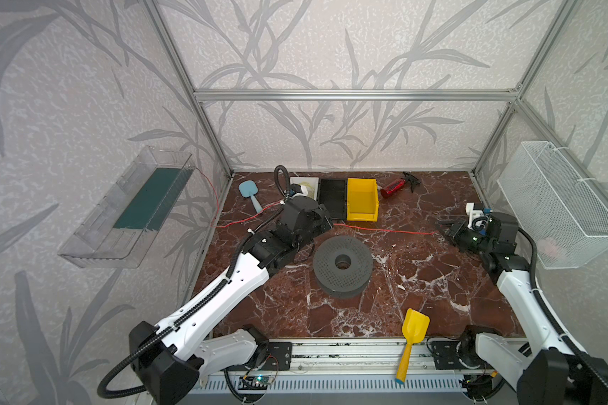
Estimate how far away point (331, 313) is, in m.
0.83
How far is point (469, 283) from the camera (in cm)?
89.6
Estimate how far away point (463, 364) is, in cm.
73.3
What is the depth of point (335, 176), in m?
1.22
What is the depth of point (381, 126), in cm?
110.4
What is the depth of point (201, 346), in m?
0.50
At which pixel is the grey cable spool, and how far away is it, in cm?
(344, 283), 82.5 cm
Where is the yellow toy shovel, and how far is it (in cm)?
(415, 327), 79.6 cm
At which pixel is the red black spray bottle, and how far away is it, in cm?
(390, 187), 112.7 cm
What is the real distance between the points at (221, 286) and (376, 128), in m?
0.87
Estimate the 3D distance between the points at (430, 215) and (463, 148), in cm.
37.7
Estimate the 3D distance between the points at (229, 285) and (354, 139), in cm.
84.4
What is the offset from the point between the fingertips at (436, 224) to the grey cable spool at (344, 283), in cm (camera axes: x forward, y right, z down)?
0.5, -29.1, 19.0
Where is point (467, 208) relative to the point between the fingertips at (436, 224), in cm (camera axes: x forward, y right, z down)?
-4.7, 7.5, -5.3
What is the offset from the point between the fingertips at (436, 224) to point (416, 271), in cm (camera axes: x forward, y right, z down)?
10.1, -3.6, 18.1
